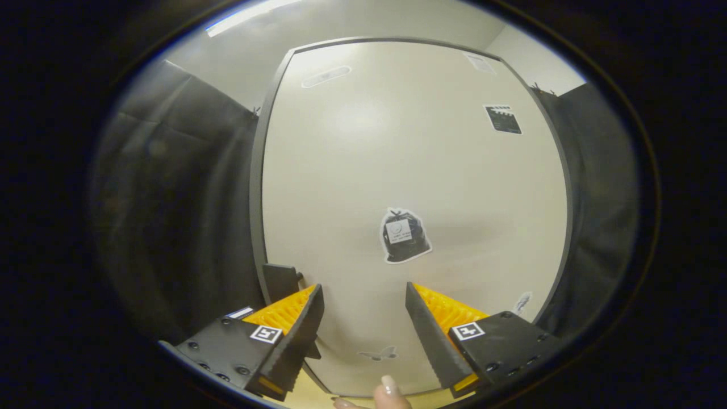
(1) How far does the camera sit from pixel (225, 199)?
Solution: Roughly 55.1 centimeters.
(2) If I'm looking through this camera, how far away is pixel (213, 207)?
Solution: I'd estimate 52.1 centimeters.
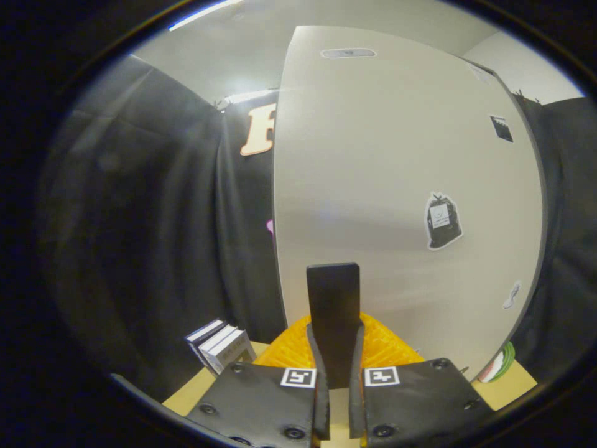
(3) How far does the camera sit from pixel (247, 227)?
Solution: Roughly 77.9 centimeters.
(4) If I'm looking through this camera, how far away is pixel (171, 246)?
Solution: I'd estimate 64.5 centimeters.
